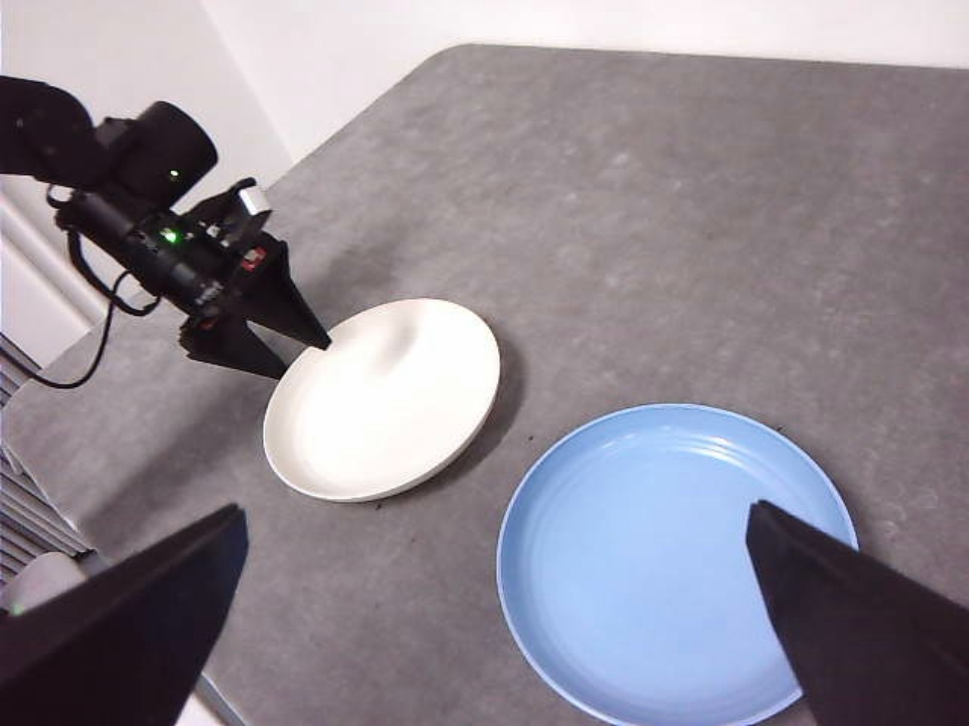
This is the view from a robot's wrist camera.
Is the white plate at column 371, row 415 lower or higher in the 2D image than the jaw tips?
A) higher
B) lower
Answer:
A)
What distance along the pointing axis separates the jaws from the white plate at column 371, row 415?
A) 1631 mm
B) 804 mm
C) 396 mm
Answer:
C)
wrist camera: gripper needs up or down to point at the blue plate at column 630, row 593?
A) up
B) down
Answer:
B)
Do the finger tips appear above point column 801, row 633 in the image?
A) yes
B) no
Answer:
A)
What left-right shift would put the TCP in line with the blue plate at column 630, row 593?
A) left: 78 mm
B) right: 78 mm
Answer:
B)
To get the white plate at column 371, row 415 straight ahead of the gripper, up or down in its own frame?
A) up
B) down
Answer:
B)
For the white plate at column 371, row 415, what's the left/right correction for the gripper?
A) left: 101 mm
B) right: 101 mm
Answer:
A)
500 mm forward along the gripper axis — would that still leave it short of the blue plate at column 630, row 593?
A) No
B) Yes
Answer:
A)
